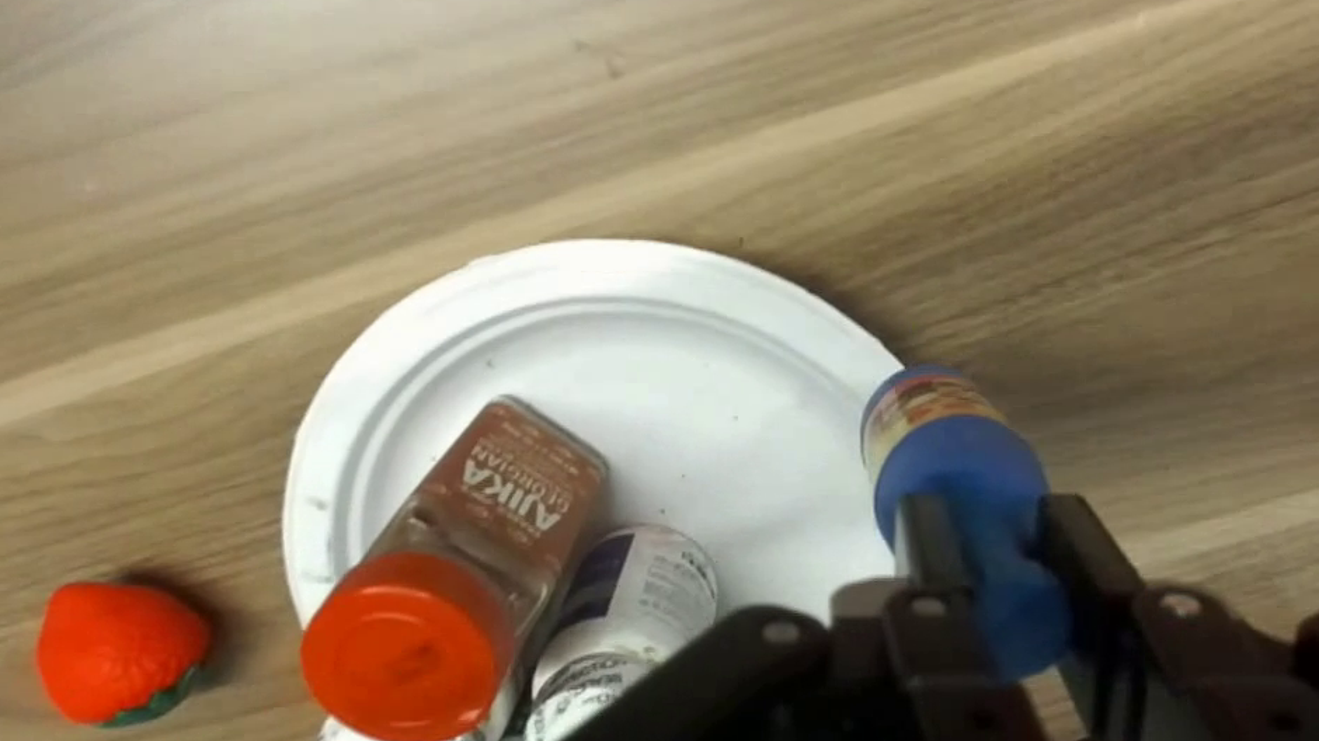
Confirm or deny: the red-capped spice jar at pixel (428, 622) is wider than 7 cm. no
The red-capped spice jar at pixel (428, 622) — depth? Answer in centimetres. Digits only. 22.2
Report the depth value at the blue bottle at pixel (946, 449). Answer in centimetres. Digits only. 18.4
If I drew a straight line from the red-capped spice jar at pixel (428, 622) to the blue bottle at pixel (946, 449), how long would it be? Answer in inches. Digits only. 4.7
